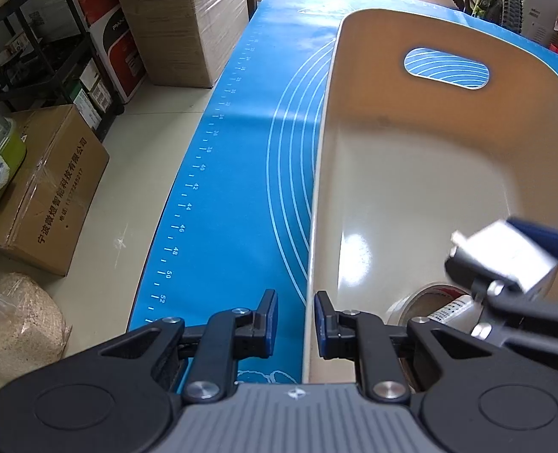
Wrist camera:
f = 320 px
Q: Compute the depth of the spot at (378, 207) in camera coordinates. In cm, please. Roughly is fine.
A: 25
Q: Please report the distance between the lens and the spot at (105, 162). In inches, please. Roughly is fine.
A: 33
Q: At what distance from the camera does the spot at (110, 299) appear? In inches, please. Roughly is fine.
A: 27
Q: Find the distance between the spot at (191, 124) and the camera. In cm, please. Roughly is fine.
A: 89
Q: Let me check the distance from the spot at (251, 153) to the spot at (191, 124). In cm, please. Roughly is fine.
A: 70
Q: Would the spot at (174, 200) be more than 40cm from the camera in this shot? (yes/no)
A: no
